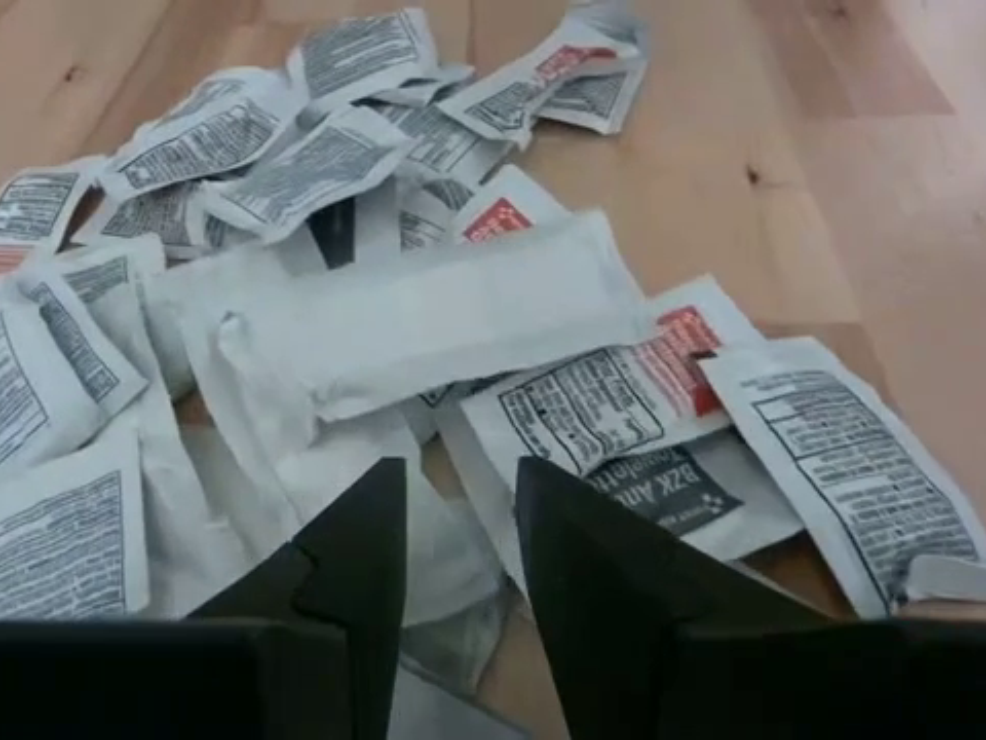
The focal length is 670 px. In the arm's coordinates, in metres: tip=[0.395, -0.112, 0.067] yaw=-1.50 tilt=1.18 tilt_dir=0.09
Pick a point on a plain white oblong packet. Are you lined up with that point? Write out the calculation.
Plain white oblong packet: at (344, 342)
Where the gripper would land if it went straight down: (466, 527)
Gap right in the image ≈ -0.022 m
Gap up in the image ≈ 0.037 m
Image right, in the arm's axes = (cos(yaw), sin(yaw)) = (cos(-1.50), sin(-1.50)) = (0.071, -0.997)
Image up, in the arm's axes = (-sin(yaw), cos(yaw)) = (0.997, 0.071)
Move = gap right * image right + gap up * image up = -0.022 * (0.071, -0.997) + 0.037 * (0.997, 0.071) = (0.035, 0.025) m
New position = tip + move = (0.395, -0.112) + (0.035, 0.025) = (0.430, -0.087) m
Distance to move = sqrt(0.035^2 + 0.025^2) = 0.043 m
Lined up (within 0.02 m)? 0.043 >= 0.02, so no
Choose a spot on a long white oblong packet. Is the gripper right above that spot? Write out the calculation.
Long white oblong packet: at (886, 512)
Where the gripper would land if it went straight down: (466, 527)
Gap right in the image ≈ 0.071 m
Gap up in the image ≈ -0.001 m
Image right, in the arm's axes = (cos(yaw), sin(yaw)) = (cos(-1.50), sin(-1.50)) = (0.071, -0.997)
Image up, in the arm's axes = (-sin(yaw), cos(yaw)) = (0.997, 0.071)
Move = gap right * image right + gap up * image up = 0.071 * (0.071, -0.997) + (-0.001) * (0.997, 0.071) = (0.004, -0.071) m
New position = tip + move = (0.395, -0.112) + (0.004, -0.071) = (0.399, -0.183) m
Distance to move = sqrt(0.004^2 + (-0.071)^2) = 0.071 m
Lined up (within 0.02 m)? 0.071 >= 0.02, so no
